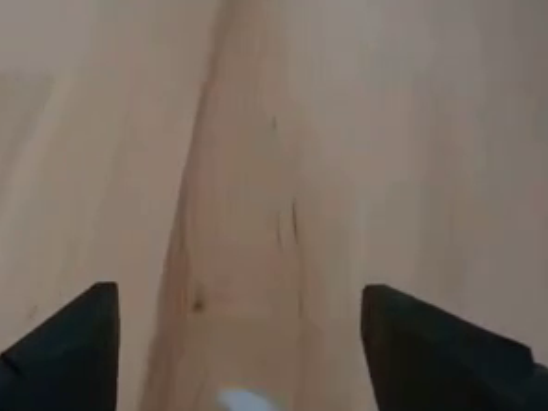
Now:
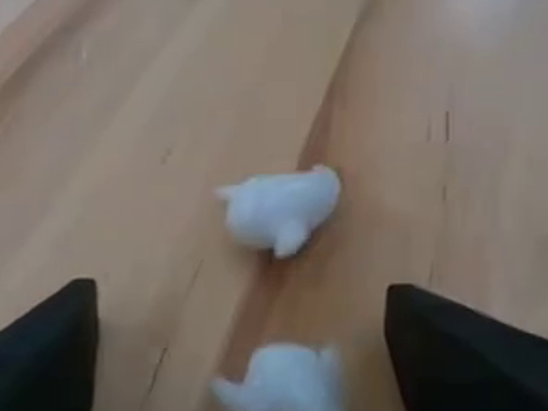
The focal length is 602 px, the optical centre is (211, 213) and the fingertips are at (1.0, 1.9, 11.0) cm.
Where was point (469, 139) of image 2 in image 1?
[316, 234]
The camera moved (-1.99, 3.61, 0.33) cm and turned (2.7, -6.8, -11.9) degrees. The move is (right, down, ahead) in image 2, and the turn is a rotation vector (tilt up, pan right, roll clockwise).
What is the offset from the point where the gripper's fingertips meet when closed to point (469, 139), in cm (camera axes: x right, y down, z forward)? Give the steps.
Same point in image 1: (316, 234)
Lens distortion: small
Without the rotation = (316, 234) rotated by (-2.7, 6.8, 11.9) degrees = (382, 293)
Parallax in y = 293 - 139 = 154 px
Pixels from centre = 293 - 213 = 80 px
Depth = (focal length * move down - pixels from centre * move ahead) / parallax = (602 * 3.61 - 80 * 0.33) / 154 = (2173.22 - 26.4) / 154 = 2146.82 / 154 = 13.9 cm
Right of the camera = (x - centre x) * depth / focal length = (469 - 211) * 13.9 / 602 = 6.0 cm
Down from the camera = (y - centre y) * depth / focal length = (139 - 213) * 13.9 / 602 = -1.7 cm
Offset = (right, down, depth) - fingertips = (6.0, -1.7, 13.9) - (1.0, 1.9, 11.0) = (5.0, -3.6, 2.9) cm
Would the fingertips close on that exact spot? no
